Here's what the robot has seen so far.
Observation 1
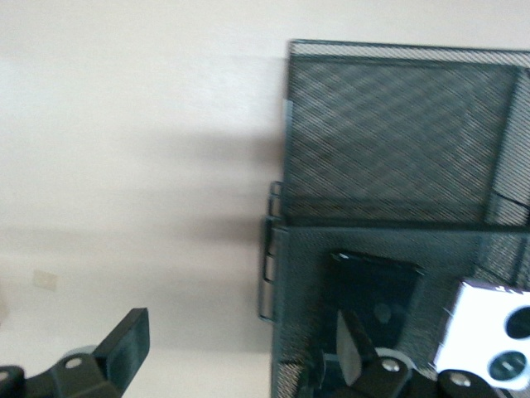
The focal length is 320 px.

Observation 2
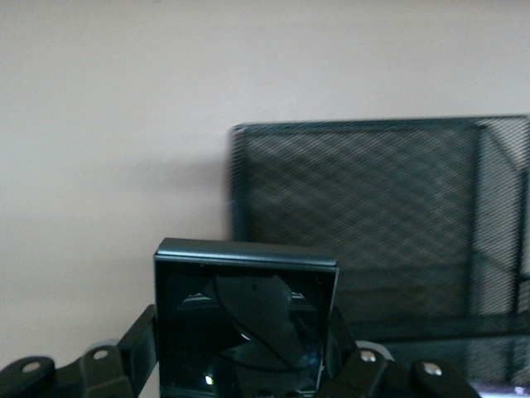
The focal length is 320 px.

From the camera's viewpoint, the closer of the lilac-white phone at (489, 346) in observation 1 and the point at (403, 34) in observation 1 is the lilac-white phone at (489, 346) in observation 1.
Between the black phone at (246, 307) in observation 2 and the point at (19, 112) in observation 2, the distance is 31.9 centimeters.
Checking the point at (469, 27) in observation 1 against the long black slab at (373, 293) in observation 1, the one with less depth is the long black slab at (373, 293) in observation 1.
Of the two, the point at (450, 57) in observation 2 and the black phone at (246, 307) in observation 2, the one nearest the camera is the black phone at (246, 307) in observation 2.
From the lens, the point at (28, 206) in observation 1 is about 37.6 centimeters away.
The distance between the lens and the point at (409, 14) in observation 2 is 30.9 centimeters.
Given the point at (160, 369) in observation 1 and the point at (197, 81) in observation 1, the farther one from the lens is the point at (160, 369) in observation 1.
